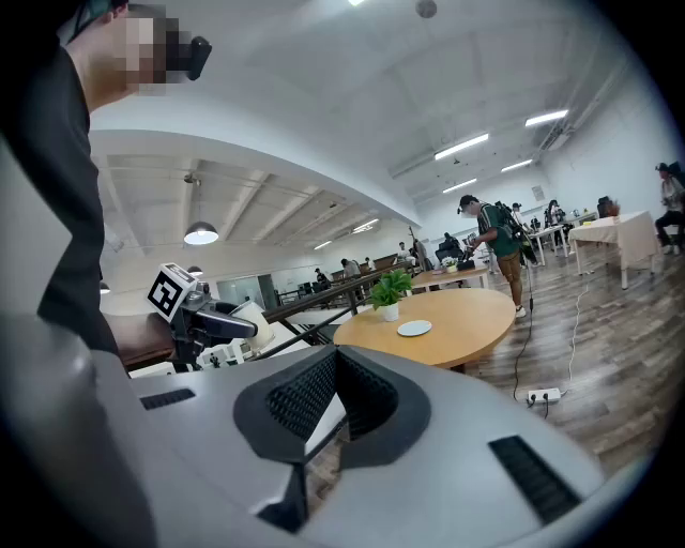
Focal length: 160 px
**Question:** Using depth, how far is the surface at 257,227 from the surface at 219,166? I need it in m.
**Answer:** 3.17 meters.

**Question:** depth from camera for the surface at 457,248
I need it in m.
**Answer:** 3.02 meters.

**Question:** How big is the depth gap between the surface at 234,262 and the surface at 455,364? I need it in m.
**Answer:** 5.16 meters.

